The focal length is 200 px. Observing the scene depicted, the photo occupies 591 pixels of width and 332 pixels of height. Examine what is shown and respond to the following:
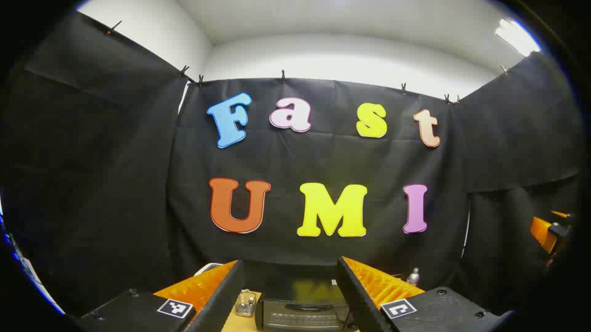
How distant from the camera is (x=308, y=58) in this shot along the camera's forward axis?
162.0 cm

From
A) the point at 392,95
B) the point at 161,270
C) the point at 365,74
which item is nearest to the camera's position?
the point at 161,270

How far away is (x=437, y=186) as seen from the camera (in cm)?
93.2

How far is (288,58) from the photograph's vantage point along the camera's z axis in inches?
64.60

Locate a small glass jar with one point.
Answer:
[246, 304]

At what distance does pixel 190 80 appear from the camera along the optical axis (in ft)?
3.466

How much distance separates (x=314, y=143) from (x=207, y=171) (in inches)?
23.35

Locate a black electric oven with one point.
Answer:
[305,311]

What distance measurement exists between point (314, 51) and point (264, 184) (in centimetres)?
159.1

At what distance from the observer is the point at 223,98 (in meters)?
1.065

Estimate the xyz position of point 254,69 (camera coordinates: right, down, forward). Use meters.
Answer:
(-0.385, -1.046, 1.642)

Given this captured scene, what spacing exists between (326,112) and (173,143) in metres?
0.880

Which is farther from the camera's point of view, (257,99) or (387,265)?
(257,99)

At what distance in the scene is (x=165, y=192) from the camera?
0.889 meters

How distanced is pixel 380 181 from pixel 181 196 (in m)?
1.062

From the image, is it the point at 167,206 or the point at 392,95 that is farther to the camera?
the point at 392,95

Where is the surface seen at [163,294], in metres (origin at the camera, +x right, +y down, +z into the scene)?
(-0.074, 0.079, 0.067)

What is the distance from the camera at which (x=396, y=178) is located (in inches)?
37.96

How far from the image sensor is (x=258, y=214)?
92.1cm
